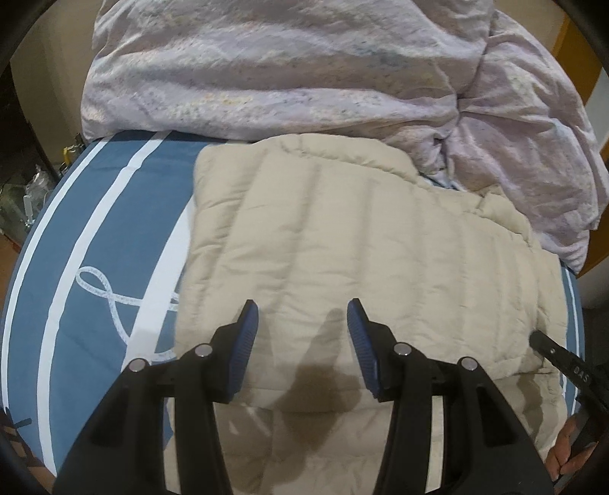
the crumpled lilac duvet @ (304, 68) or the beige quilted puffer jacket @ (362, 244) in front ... The beige quilted puffer jacket.
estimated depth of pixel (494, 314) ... 148 mm.
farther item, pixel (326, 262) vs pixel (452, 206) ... Pixel (452, 206).
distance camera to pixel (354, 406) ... 119 mm.
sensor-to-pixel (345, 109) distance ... 232 mm.
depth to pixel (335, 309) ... 141 mm.
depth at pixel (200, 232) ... 152 mm.
